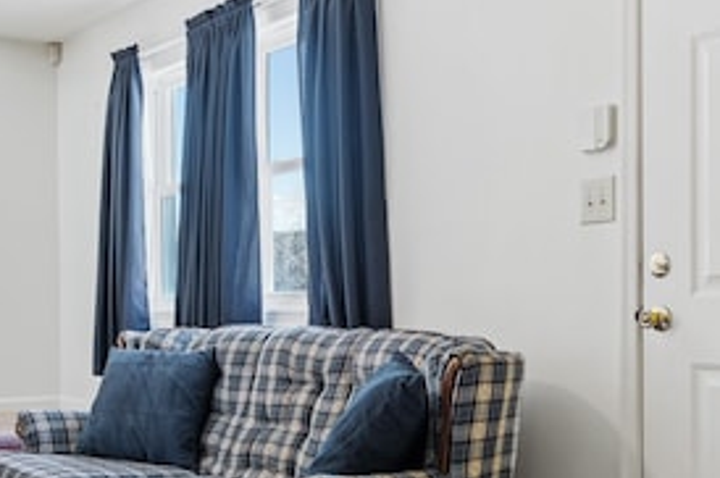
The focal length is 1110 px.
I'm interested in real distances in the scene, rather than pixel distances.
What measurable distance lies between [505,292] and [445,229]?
348 mm

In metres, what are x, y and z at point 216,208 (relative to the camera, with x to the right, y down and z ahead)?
(-0.56, -0.11, 4.46)

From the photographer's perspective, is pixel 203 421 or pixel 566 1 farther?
pixel 203 421

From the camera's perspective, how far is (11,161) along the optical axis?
6.14 metres

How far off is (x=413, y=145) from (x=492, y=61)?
434 mm

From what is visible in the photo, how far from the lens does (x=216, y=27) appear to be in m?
4.55

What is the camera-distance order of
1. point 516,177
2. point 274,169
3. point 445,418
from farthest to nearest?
point 274,169
point 516,177
point 445,418

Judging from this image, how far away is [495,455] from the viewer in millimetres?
2775

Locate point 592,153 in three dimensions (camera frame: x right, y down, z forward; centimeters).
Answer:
(62, -23, 299)

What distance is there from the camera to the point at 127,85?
5268 mm

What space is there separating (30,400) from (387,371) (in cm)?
377

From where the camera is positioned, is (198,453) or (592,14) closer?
(592,14)

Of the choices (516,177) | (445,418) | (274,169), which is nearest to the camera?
(445,418)

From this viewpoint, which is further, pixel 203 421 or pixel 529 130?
pixel 203 421

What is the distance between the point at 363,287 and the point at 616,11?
1.24 meters

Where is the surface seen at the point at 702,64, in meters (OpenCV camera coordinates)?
(0.84, -0.43, 2.73)

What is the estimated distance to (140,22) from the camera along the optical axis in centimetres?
535

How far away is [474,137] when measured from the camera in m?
3.40

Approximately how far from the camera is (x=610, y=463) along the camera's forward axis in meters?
2.89

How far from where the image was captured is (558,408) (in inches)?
120

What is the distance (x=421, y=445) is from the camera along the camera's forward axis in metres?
2.74

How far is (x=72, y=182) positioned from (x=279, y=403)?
118 inches

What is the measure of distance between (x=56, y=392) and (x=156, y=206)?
57.6 inches
